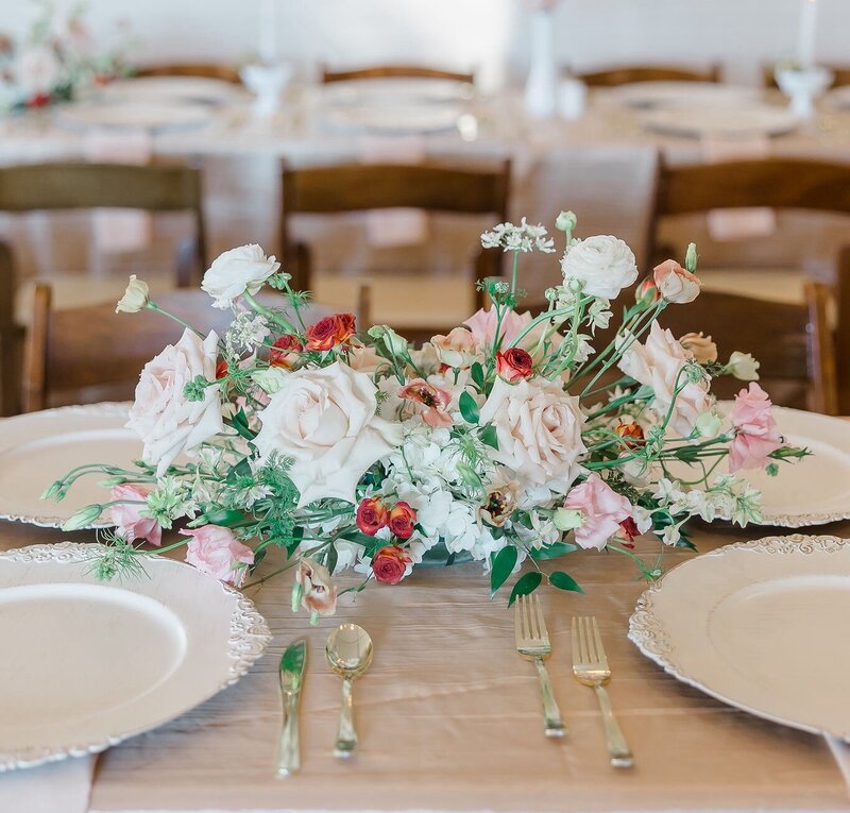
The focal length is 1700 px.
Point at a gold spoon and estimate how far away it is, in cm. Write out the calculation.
Location: (349, 667)
Edge pixels: (344, 758), (350, 624)
Size in the image = √((350 - 344)² + (758 - 624)²) = 134 px
Physical size ≈ 10.5 cm
Depth = focal length × physical size / size in the image = 1700 × 10.5 / 134 = 133.2 cm
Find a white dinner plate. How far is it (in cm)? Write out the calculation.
Location: (721, 121)
Edge pixels: (642, 121), (798, 120)
Size in the image = √((798 - 642)² + (121 - 120)²) = 156 px
Physical size ≈ 30.3 cm
Depth = focal length × physical size / size in the image = 1700 × 30.3 / 156 = 330.2 cm
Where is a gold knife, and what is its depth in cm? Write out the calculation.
Location: (291, 706)
Edge pixels: (287, 775), (295, 641)
Size in the image = √((295 - 287)² + (775 - 641)²) = 134 px
Physical size ≈ 10.1 cm
Depth = focal length × physical size / size in the image = 1700 × 10.1 / 134 = 128.1 cm
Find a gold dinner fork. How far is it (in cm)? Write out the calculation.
Location: (597, 679)
Edge pixels: (579, 617), (623, 766)
Size in the image = √((623 - 579)² + (766 - 617)²) = 155 px
Physical size ≈ 12.0 cm
Depth = focal length × physical size / size in the image = 1700 × 12.0 / 155 = 131.6 cm
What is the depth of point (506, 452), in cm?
134.4
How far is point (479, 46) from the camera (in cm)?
451.1
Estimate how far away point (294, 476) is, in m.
1.35
